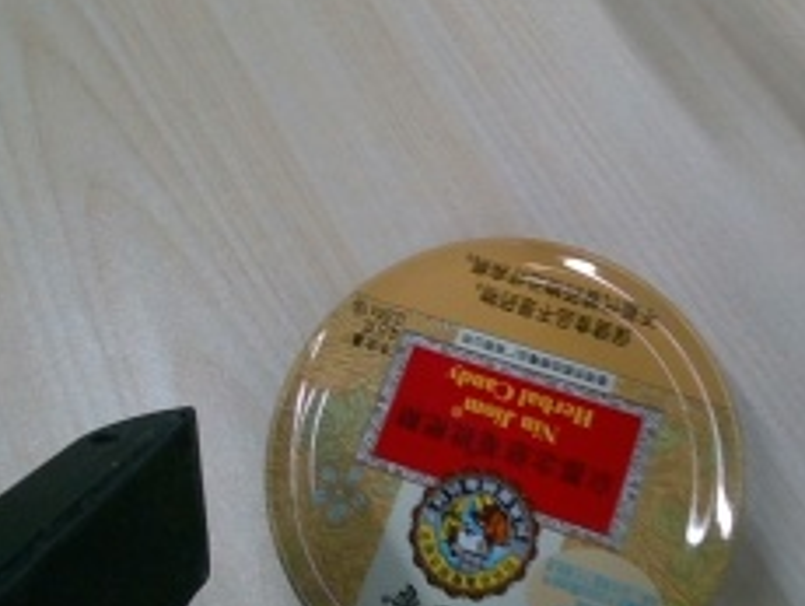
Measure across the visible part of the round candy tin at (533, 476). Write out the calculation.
Real size: about 6.8 cm
Opposite edges: (267, 476), (740, 476)
Size in pixels = 740 - 267 = 473 px
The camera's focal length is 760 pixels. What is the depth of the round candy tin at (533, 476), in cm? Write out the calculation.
Distance = focal length * real size / size in pixels = 760 * 6.8 / 473 = 10.9 cm
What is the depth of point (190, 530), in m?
0.08
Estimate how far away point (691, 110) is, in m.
0.15
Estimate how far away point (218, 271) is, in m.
0.15
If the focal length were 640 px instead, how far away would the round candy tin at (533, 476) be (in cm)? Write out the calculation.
Distance = focal length * real size / size in pixels = 640 * 6.8 / 473 = 9.2 cm
